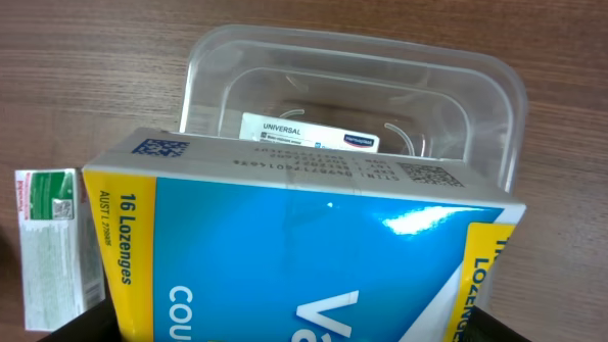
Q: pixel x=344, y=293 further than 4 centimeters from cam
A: Yes
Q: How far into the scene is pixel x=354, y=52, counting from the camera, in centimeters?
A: 13.9 centimeters or so.
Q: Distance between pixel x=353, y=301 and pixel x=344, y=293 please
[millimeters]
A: I'd say 3 millimeters.
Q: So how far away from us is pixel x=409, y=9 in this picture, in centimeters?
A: Roughly 22.2 centimeters.
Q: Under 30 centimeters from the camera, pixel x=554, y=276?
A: Yes
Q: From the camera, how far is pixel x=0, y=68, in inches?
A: About 10.3 inches.
